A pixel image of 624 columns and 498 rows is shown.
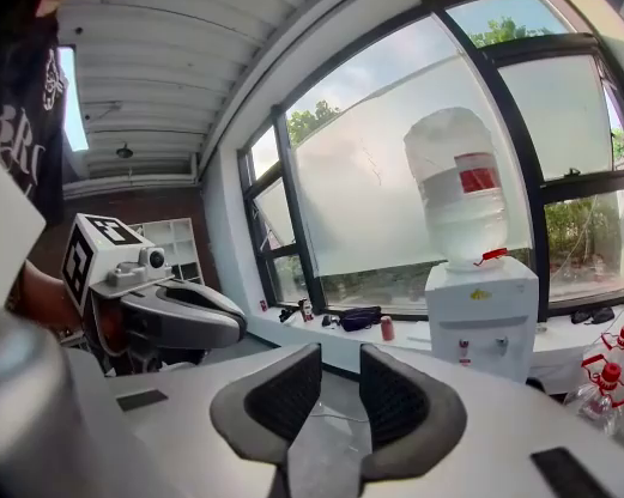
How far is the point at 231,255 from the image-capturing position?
238.0 cm

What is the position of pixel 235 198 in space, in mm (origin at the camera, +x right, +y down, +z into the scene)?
(-1031, -677, 2359)

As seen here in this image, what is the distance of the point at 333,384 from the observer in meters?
1.161

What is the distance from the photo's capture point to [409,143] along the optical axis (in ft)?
1.578

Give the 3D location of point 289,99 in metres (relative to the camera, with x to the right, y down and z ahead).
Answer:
(-0.286, -1.567, 1.640)

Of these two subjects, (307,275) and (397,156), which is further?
(307,275)

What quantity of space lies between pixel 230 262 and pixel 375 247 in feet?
6.577

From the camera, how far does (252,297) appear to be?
7.634 feet

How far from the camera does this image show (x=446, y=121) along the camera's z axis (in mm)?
363

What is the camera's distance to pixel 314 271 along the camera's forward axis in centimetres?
174.1

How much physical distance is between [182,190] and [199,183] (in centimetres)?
33.1

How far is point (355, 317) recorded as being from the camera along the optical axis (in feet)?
4.114

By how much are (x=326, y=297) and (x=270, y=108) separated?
7.050 feet

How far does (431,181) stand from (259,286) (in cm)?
236.1

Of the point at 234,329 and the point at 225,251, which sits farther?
the point at 225,251

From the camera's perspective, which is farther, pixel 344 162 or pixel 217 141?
pixel 217 141

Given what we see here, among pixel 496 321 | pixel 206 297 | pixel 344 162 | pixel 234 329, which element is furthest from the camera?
pixel 344 162

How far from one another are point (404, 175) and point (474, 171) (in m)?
0.777

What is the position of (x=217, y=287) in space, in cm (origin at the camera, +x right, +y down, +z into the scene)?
(-170.0, 67.4, 309.2)

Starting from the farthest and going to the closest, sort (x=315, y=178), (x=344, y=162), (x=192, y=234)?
(x=192, y=234) > (x=315, y=178) > (x=344, y=162)

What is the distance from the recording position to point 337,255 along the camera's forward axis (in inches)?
60.83

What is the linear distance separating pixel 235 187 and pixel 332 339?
2.219 metres

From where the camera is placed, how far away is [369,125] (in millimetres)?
1136
